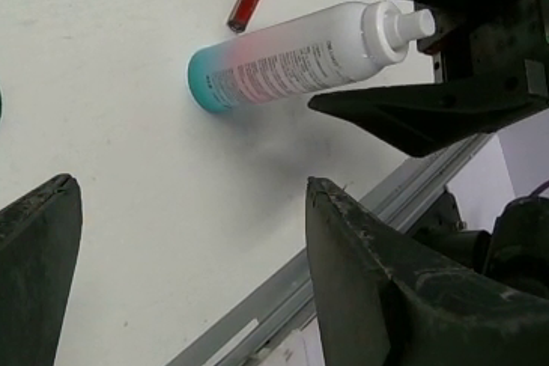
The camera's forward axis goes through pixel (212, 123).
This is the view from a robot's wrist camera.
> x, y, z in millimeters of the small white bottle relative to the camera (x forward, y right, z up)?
[311, 66, 41]
